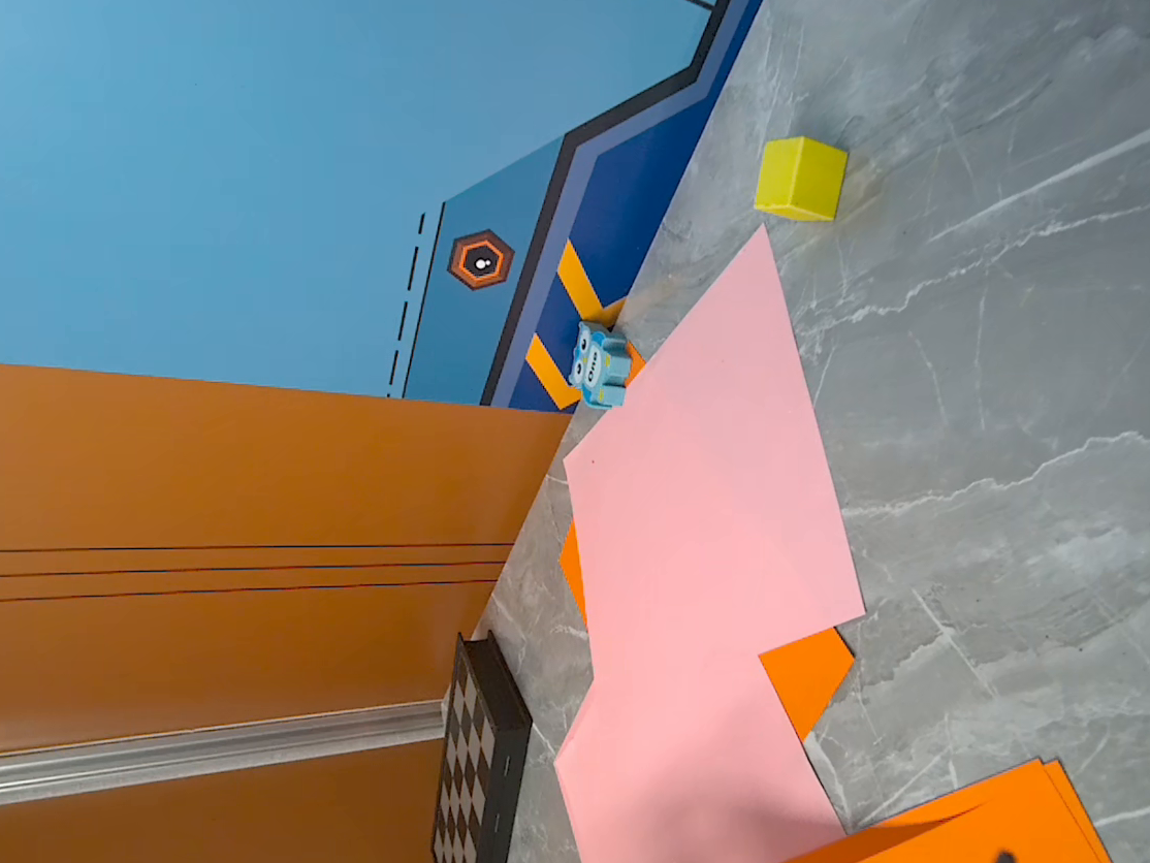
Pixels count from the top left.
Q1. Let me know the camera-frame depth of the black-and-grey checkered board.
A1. From where the picture was taken, the black-and-grey checkered board is about 72.0 cm away.

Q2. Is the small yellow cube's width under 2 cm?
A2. No

